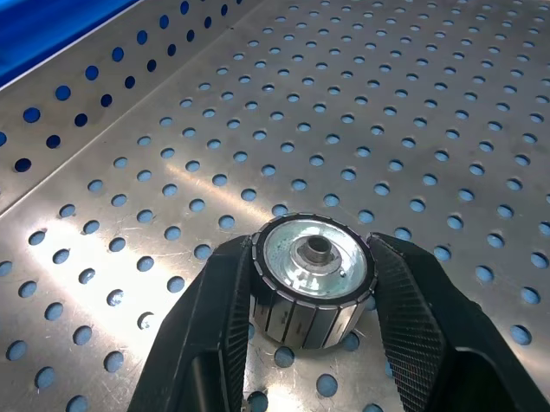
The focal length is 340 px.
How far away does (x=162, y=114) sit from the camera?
0.581 ft

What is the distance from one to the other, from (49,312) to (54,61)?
0.097 meters

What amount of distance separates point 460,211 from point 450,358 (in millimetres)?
104

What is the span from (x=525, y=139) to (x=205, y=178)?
158mm

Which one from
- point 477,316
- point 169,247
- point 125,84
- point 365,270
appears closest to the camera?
point 477,316

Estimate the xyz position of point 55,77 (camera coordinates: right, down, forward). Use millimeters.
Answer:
(-90, -53, 139)

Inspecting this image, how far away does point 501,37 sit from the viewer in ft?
0.717

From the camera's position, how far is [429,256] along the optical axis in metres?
0.079

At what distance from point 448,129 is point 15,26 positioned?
0.194 meters

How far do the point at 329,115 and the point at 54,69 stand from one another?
0.124m

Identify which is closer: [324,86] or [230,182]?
[230,182]

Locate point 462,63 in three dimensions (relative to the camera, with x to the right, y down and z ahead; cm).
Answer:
(11.0, -8.3, 20.1)

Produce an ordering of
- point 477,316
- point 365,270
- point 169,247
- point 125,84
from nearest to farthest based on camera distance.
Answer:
point 477,316 → point 365,270 → point 169,247 → point 125,84

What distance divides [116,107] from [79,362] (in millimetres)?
119

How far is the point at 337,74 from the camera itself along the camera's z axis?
0.640 feet

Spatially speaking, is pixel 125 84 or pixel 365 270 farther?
pixel 125 84

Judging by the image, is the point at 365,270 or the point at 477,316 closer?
the point at 477,316

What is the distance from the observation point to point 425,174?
157 mm

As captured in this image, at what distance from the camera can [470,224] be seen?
142 mm

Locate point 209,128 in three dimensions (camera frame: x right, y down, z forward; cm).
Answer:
(-3.3, -3.8, 17.1)

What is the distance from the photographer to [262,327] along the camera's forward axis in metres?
0.103

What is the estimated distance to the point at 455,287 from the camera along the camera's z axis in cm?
6.8

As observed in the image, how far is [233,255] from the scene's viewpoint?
3.31 inches
